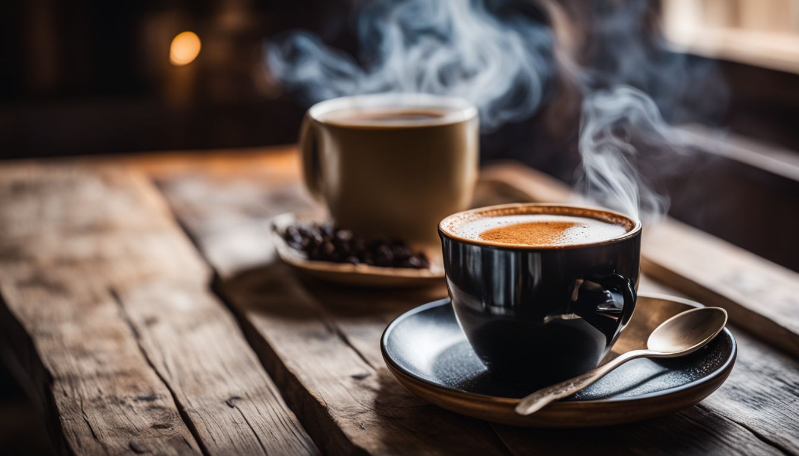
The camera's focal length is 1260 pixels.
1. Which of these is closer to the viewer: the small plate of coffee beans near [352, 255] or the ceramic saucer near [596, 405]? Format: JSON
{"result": "ceramic saucer"}
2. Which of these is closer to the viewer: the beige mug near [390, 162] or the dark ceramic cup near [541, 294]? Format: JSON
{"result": "dark ceramic cup"}
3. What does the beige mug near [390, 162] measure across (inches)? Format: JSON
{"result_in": 4}
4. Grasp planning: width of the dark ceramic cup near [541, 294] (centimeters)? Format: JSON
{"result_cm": 8}
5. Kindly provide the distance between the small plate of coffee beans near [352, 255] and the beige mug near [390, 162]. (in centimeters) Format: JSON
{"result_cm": 6}
